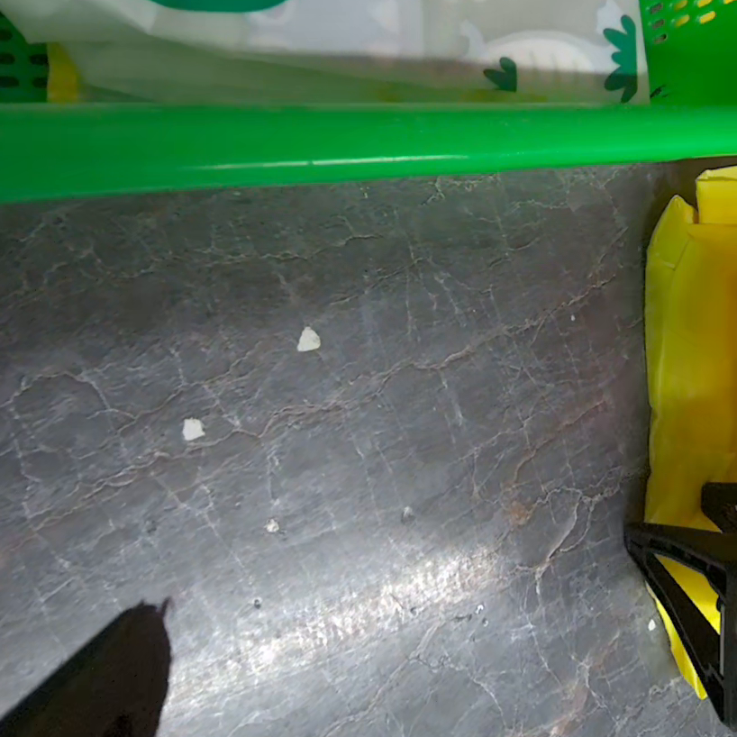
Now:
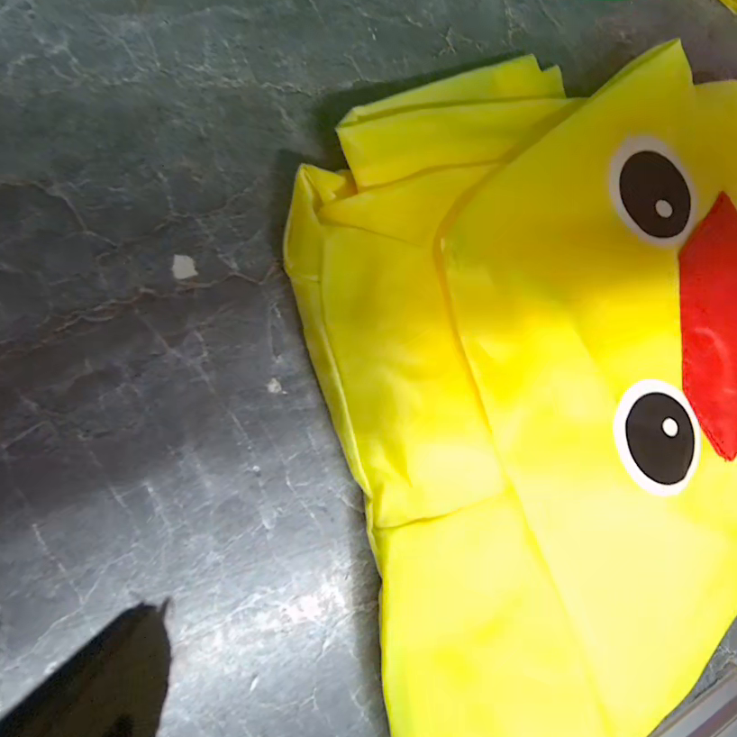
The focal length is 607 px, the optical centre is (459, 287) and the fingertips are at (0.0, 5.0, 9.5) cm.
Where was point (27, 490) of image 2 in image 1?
[62, 636]
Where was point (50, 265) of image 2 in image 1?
[79, 442]
